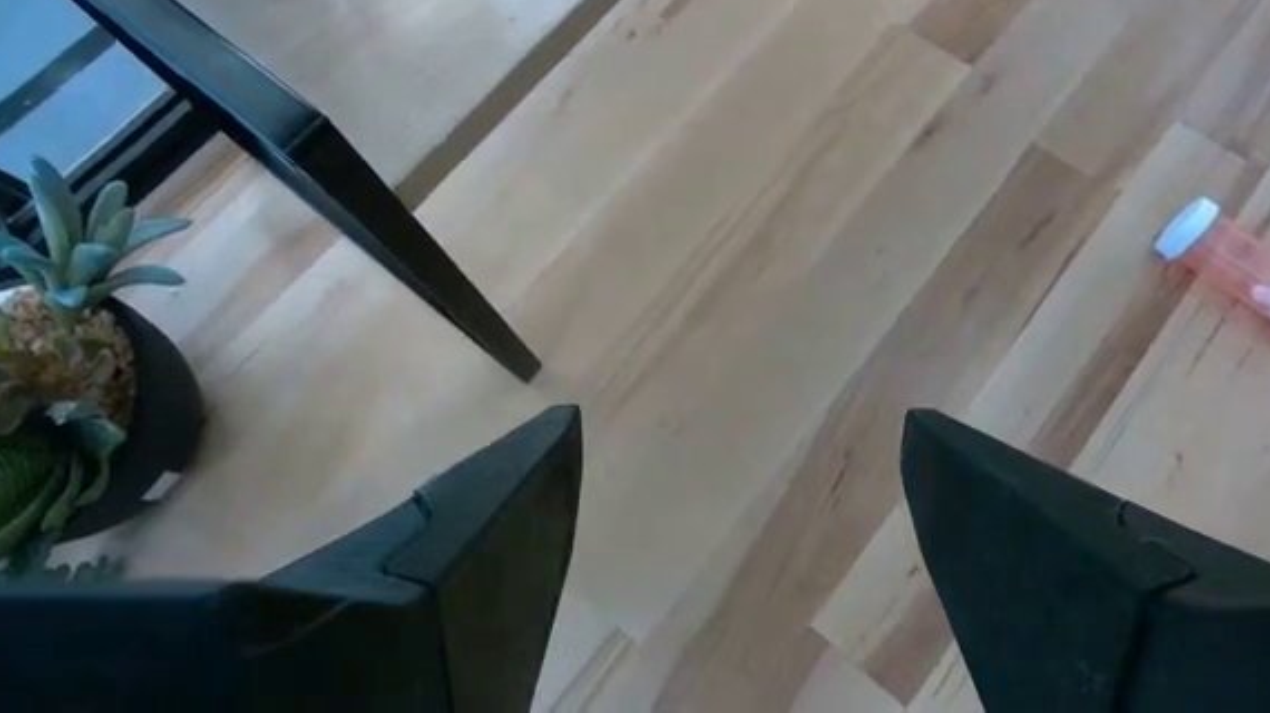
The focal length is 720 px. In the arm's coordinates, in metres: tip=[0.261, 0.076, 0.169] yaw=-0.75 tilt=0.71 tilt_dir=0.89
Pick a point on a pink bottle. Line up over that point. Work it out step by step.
Pink bottle: pixel (1204, 241)
Going straight down, the gripper lands at: (749, 534)
Gap right in the picture ≈ 0.191 m
Gap up in the picture ≈ 0.113 m
Picture right, in the arm's axes = (cos(yaw), sin(yaw)) = (cos(-0.75), sin(-0.75)) = (0.732, -0.682)
Picture up, in the arm's axes = (-sin(yaw), cos(yaw)) = (0.682, 0.732)
Move = gap right × picture right + gap up × picture up = 0.191 × (0.732, -0.682) + 0.113 × (0.682, 0.732) = (0.217, -0.048) m
New position = tip + move = (0.261, 0.076) + (0.217, -0.048) = (0.478, 0.028) m
Distance to move = √(0.217² + (-0.048)²) = 0.222 m
Lined up before the move (within 0.02 m)? 0.222 ≥ 0.02, so no
